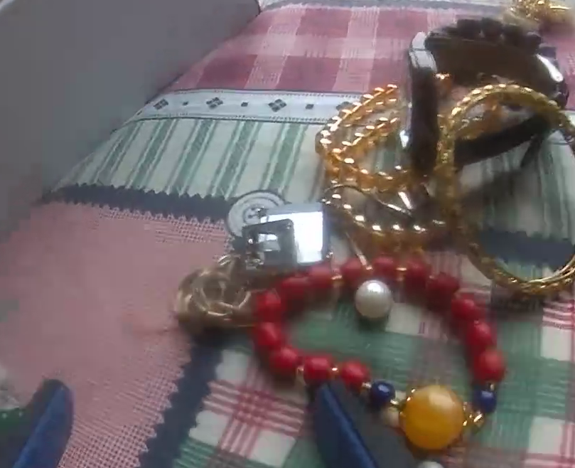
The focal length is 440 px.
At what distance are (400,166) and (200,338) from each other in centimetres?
9.5

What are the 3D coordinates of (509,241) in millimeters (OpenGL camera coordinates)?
(76, -1, -135)

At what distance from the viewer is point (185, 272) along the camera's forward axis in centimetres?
16.0

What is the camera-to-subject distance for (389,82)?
0.20 m

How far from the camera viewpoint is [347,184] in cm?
16.2

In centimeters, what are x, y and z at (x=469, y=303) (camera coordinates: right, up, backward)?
(5.6, -1.9, -12.3)

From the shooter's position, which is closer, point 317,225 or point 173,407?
point 173,407

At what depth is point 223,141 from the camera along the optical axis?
19.6 cm

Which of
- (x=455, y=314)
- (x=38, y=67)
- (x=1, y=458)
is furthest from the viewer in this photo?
(x=38, y=67)

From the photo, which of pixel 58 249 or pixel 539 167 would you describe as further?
pixel 58 249

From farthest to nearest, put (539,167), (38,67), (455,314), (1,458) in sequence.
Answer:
(38,67) > (539,167) > (455,314) > (1,458)

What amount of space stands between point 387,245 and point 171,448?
0.10 m

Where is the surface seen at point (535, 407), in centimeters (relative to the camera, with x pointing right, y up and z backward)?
(7.3, -4.5, -10.2)

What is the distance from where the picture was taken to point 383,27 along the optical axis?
22.4 cm

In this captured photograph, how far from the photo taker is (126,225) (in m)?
0.18

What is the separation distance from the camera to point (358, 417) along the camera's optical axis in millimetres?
94

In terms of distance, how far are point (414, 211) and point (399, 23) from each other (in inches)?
5.30

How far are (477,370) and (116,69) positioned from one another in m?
0.22

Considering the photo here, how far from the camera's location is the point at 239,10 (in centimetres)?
25.5

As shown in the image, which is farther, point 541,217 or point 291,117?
point 291,117

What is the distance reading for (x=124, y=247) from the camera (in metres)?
0.17

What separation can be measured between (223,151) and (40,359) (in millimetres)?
120

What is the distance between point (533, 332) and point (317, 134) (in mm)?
110
